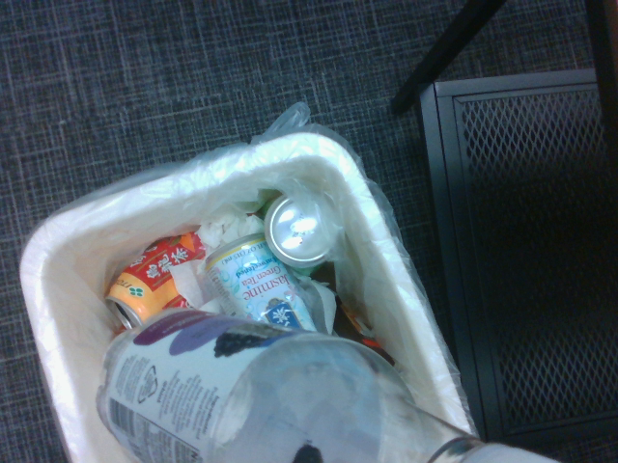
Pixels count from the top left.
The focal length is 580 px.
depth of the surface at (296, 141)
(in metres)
0.350 m
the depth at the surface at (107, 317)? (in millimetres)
434 mm
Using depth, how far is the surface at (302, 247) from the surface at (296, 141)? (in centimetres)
8.2 cm
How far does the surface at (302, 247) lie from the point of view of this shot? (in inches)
15.7 in
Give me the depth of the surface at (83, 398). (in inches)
13.5 in
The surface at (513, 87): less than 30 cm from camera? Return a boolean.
false
